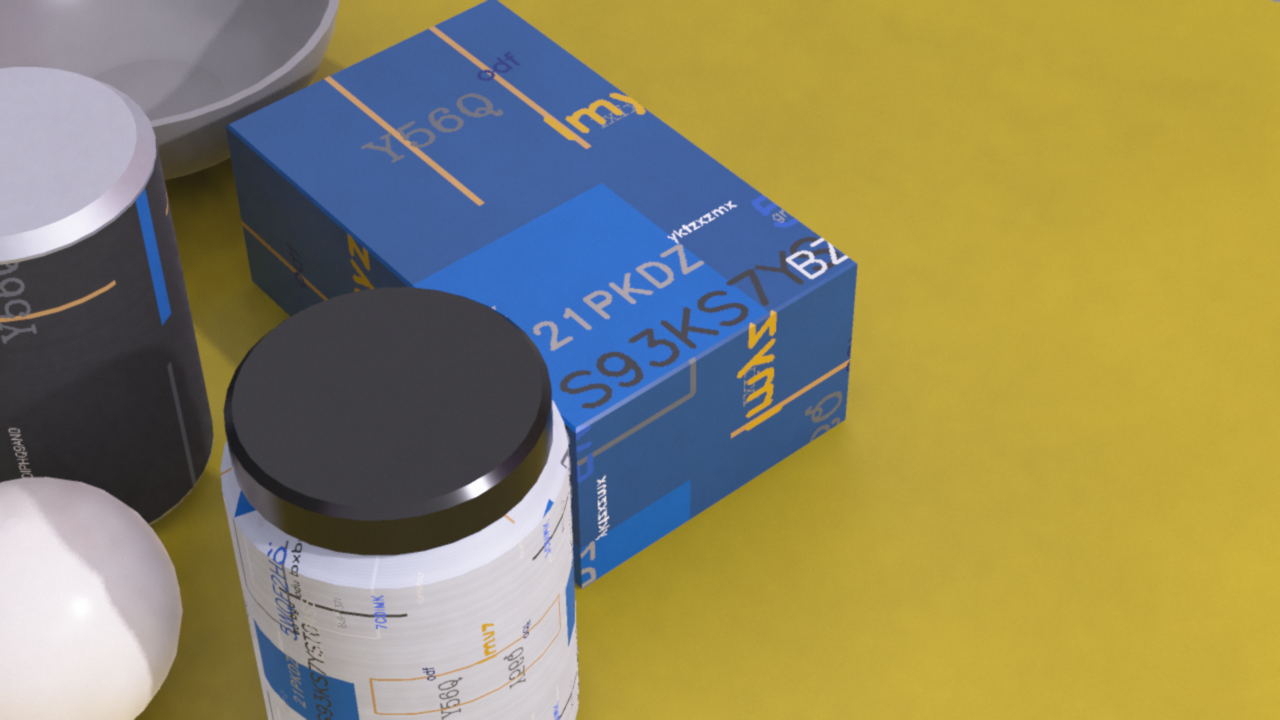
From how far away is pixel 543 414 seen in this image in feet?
1.597

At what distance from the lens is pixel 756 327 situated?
583mm

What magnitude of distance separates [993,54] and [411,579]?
0.359 m

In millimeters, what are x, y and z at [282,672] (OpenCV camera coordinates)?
(-80, 70, 515)

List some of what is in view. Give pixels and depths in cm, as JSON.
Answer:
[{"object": "jar", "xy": [403, 514], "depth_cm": 46.7}]

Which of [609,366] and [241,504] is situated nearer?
[241,504]

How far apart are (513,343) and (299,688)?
3.63 inches

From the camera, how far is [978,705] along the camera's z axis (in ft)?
1.868

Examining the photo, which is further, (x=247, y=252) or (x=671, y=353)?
(x=247, y=252)

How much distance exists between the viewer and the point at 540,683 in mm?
525

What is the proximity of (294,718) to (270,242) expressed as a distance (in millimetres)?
177

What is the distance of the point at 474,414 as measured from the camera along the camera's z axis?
0.486m

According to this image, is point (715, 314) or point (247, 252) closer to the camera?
point (715, 314)

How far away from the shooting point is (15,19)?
0.745 m

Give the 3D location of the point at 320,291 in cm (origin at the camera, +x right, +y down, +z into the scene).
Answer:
(-9.0, -1.9, 64.3)

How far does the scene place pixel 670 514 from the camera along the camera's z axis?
1.985ft

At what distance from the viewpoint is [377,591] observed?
18.82 inches

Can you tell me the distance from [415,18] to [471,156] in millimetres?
162
